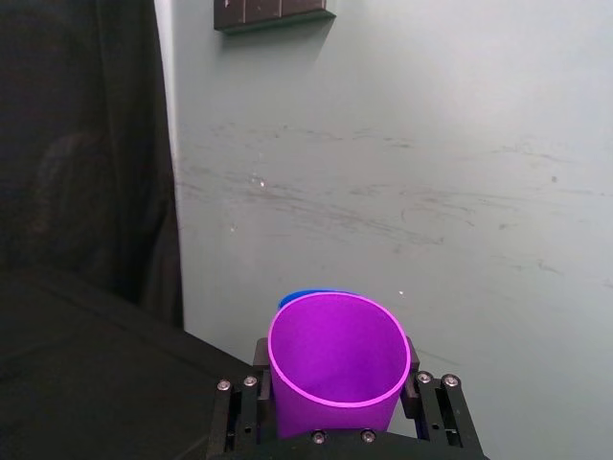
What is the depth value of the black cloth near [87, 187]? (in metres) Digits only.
0.789
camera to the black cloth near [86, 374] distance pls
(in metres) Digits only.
0.428
